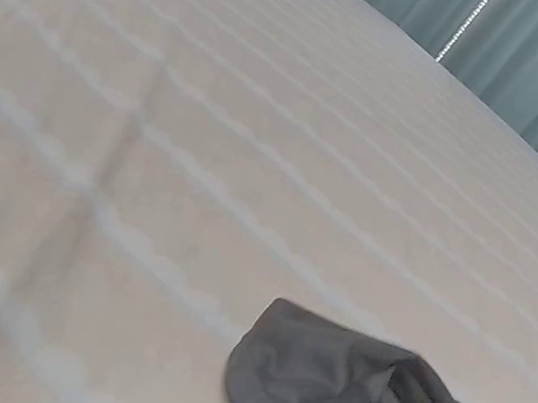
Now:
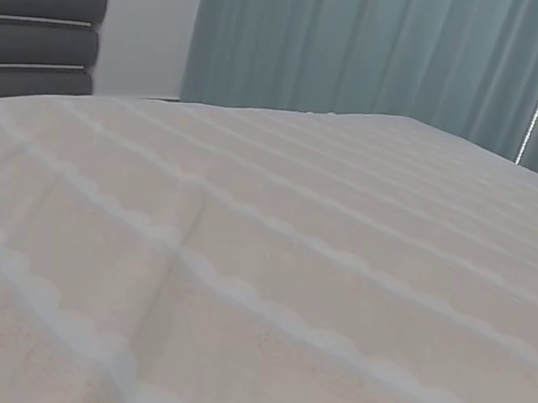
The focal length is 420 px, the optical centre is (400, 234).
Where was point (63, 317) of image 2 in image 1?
[105, 88]
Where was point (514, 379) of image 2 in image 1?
[338, 177]
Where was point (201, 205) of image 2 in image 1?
[175, 39]
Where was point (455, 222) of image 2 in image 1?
[346, 88]
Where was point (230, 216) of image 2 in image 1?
[193, 50]
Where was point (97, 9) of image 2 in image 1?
out of view
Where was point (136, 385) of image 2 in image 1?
[145, 124]
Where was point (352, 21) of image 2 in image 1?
out of view
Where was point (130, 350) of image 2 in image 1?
[141, 109]
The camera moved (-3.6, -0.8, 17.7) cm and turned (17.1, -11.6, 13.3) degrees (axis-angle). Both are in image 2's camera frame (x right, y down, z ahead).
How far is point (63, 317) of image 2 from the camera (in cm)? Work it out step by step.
Same point in image 1: (105, 88)
Lens distortion: too large to triangulate
Estimated depth ~ 13.6 cm
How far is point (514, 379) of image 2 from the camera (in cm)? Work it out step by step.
Same point in image 1: (338, 177)
Lens distortion: too large to triangulate
Estimated depth ~ 20.9 cm
